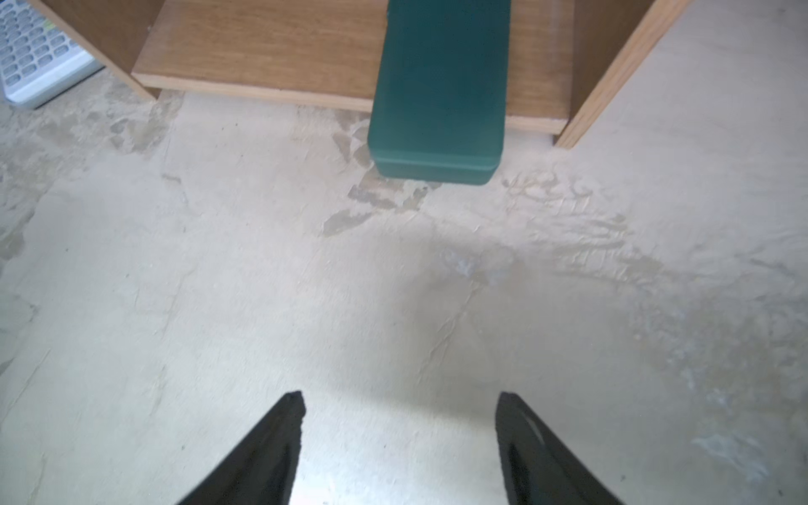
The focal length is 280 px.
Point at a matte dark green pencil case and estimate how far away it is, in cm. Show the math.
Pixel: (436, 86)
Opposite edges: (376, 84), (506, 93)
Apparent size = √((506 − 376)² + (93 − 84)²) = 130 px
Actual size ≈ 7.0 cm
Distance from the camera = focal length × actual size ÷ apparent size = 280 × 7.0 ÷ 130 = 15.1 cm
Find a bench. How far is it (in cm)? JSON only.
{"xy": [269, 46], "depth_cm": 20.3}
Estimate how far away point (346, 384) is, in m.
0.161
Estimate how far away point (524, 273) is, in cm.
16.8
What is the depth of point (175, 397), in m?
0.167
